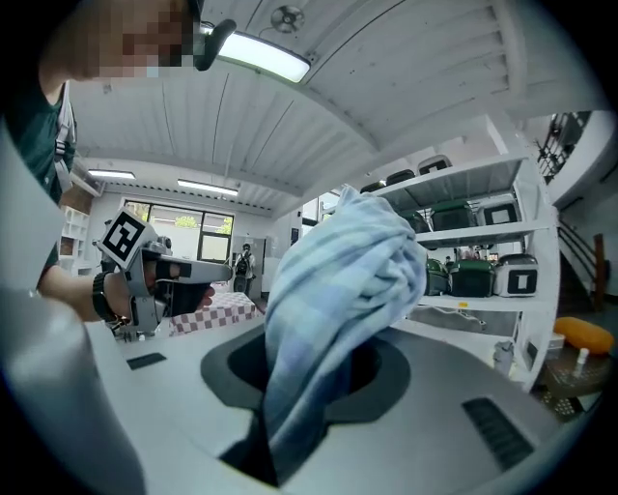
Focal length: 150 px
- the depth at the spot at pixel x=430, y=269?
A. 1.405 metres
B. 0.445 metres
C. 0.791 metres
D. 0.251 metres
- C
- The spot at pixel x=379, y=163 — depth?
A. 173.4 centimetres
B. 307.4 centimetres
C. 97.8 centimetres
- A
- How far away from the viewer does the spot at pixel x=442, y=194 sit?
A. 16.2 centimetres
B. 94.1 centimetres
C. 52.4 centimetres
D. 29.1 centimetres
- B
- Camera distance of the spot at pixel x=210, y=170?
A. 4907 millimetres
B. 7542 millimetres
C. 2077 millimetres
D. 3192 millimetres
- C
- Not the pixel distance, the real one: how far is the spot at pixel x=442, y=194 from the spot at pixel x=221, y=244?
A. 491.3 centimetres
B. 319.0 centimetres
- A
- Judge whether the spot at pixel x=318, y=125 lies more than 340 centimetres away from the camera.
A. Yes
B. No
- B
